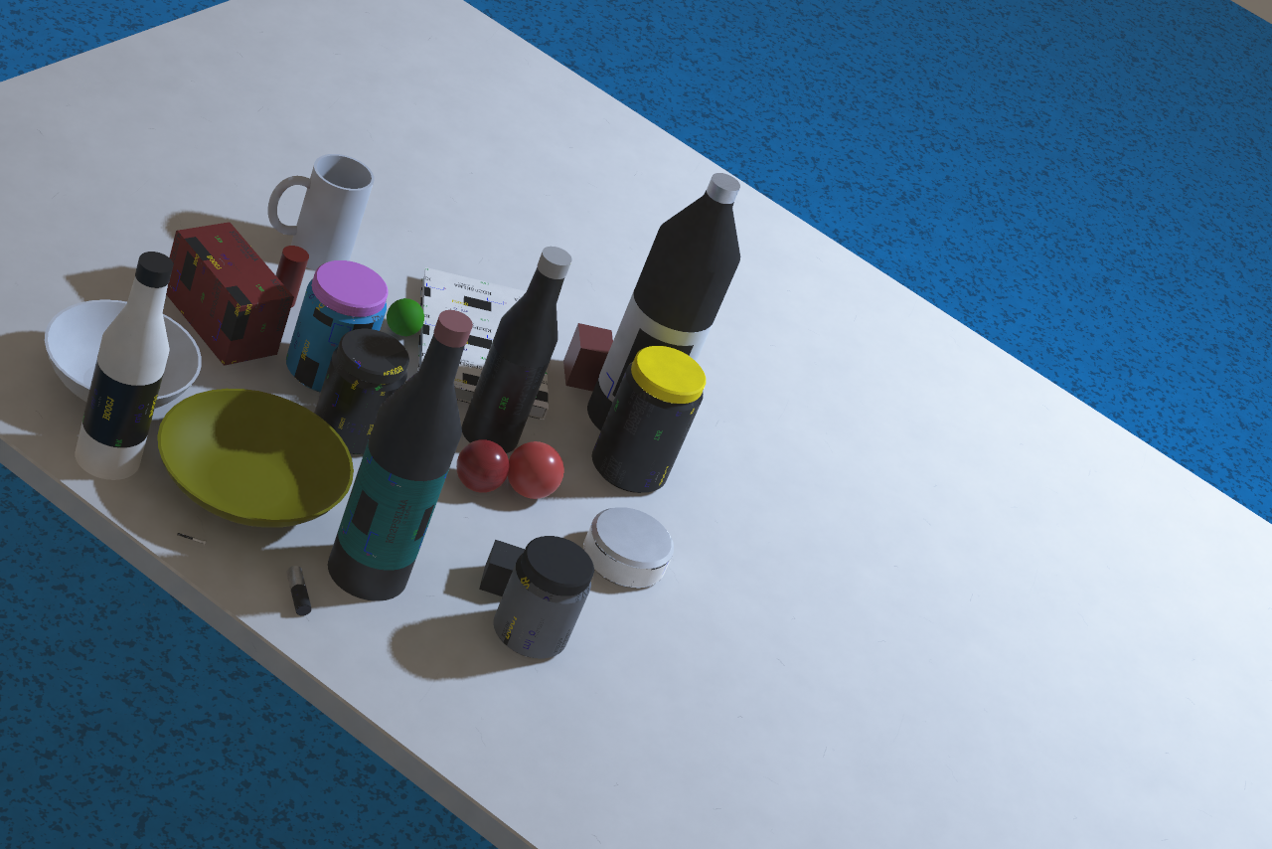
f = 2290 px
need distance the can near column 628, row 547 to the bottle near column 676, row 287
1) 0.5 ft
2) 0.9 ft
2
i need the depth for the spot at column 334, row 168
1) 13.9 ft
2) 8.0 ft
2
how far apart the bowl near column 254, row 457 and the ball near column 482, row 466
1) 0.7 ft
2) 0.4 ft
1
depth of the bottle near column 676, row 287
1) 12.1 ft
2) 7.5 ft
2
Camera distance of the can near column 628, row 547?
1) 12.5 ft
2) 4.2 ft
3) 7.3 ft
3
How distant is the spot at column 389, row 384 from the spot at column 615, row 512?
1) 0.4 ft
2) 1.6 ft
3) 0.8 ft
4) 0.2 ft
3
